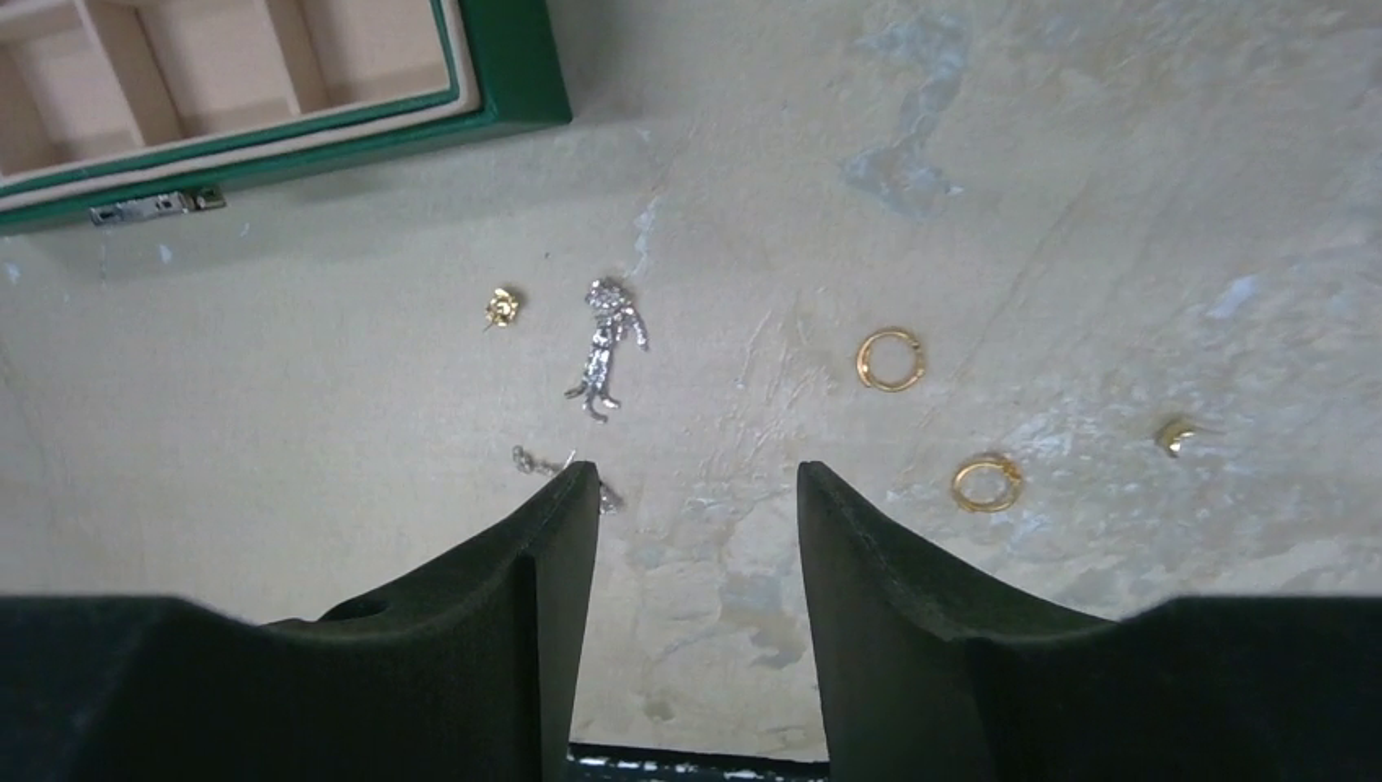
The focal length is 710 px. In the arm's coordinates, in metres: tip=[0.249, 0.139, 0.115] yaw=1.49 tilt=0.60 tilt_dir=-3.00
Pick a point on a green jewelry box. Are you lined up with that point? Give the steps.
Green jewelry box: at (227, 93)
Spot straight below the gripper: (745, 353)
Gap right in the picture ≈ -0.144 m
Gap up in the picture ≈ 0.084 m
Picture right, in the arm's axes = (cos(yaw), sin(yaw)) = (cos(1.49), sin(1.49)) = (0.081, 0.997)
Picture up, in the arm's axes = (-sin(yaw), cos(yaw)) = (-0.997, 0.081)
Move = gap right * picture right + gap up * picture up = -0.144 * (0.081, 0.997) + 0.084 * (-0.997, 0.081) = (-0.095, -0.137) m
Goal = tip + move = (0.249, 0.139) + (-0.095, -0.137) = (0.154, 0.002) m
Distance to move = sqrt((-0.095)^2 + (-0.137)^2) = 0.167 m
Lined up (within 0.02 m)? 0.167 >= 0.02, so no
